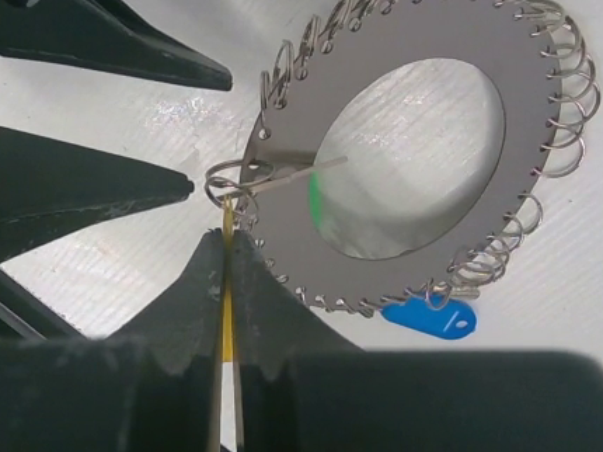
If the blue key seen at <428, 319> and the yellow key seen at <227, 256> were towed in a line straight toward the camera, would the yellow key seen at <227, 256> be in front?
yes

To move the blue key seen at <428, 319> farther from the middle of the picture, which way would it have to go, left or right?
right

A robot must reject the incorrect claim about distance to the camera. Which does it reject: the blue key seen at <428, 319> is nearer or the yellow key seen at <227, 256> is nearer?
the blue key is nearer

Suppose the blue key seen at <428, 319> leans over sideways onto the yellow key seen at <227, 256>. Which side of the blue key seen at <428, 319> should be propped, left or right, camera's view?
left

